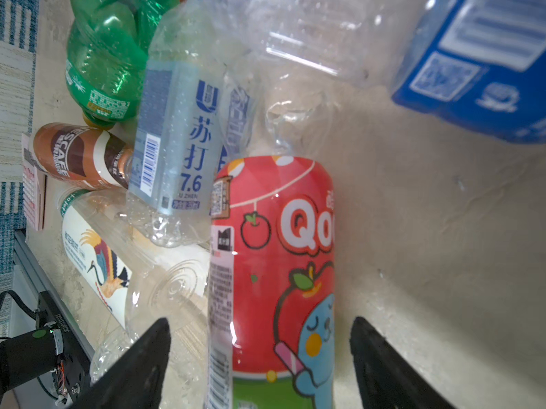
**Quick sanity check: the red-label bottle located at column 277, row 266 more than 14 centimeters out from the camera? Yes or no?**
No

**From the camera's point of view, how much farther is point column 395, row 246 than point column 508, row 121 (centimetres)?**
5.4 centimeters

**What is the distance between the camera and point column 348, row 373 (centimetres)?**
13.5 centimeters

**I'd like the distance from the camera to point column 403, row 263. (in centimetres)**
12.0 centimeters

